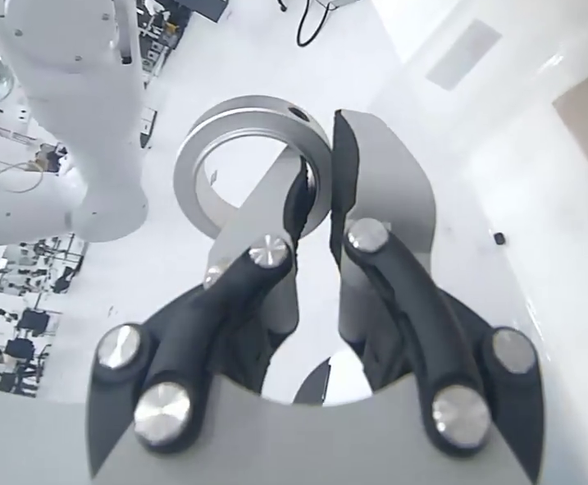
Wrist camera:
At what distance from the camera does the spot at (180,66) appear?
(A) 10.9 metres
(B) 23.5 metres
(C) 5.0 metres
C
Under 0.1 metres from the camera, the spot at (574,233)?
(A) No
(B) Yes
A
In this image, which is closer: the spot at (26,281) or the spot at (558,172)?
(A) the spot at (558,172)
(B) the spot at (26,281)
A
